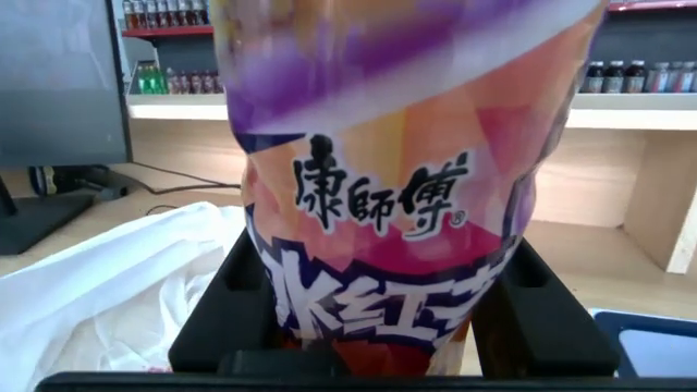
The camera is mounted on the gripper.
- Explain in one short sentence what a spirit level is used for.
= A spirit level is used to check whether a surface is perfectly horizontal or vertical.
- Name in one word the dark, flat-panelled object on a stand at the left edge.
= Monitor
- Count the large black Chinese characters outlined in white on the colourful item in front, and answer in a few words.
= three characters
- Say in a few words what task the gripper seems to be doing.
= gripping a packaged drink
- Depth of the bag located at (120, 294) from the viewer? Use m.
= 0.341
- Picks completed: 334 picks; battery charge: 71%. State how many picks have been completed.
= 334 picks have been completed.
